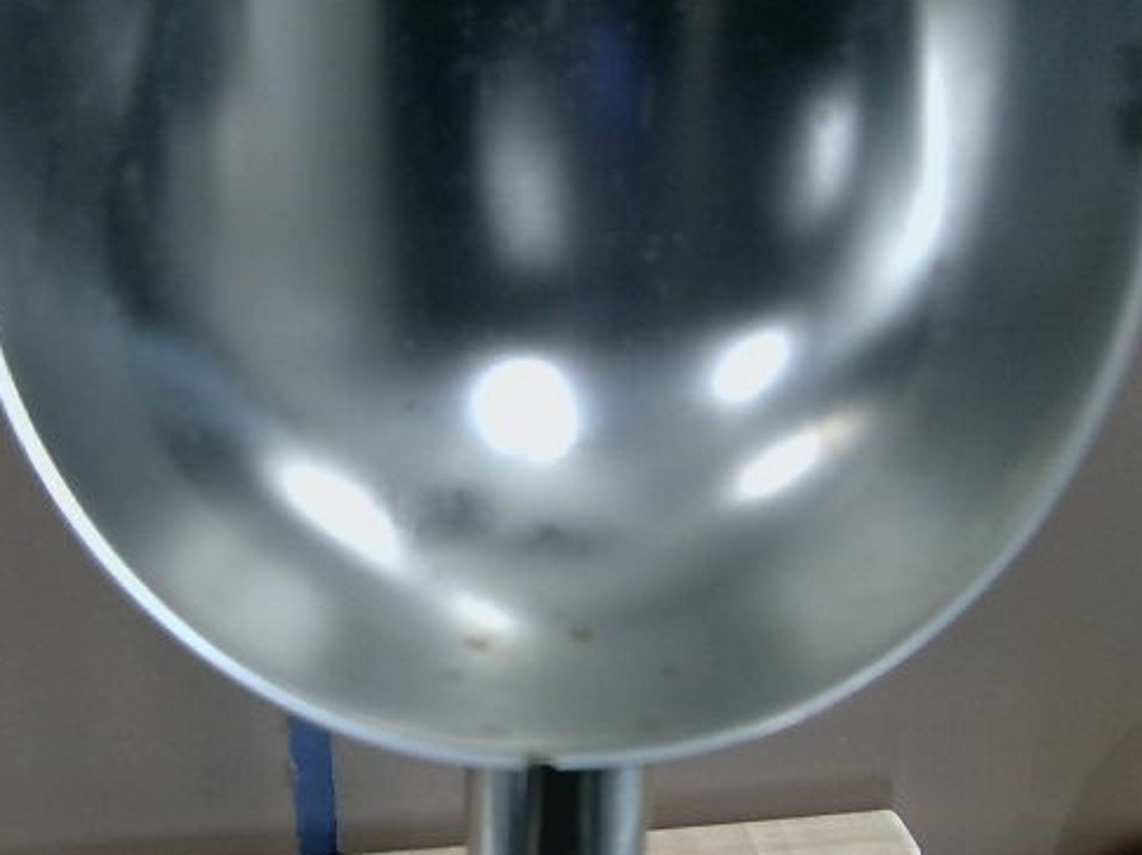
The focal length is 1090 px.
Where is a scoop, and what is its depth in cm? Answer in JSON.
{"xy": [556, 363], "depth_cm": 13.5}
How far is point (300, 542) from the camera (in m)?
0.12
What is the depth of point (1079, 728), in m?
0.28
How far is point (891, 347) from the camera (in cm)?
12.8
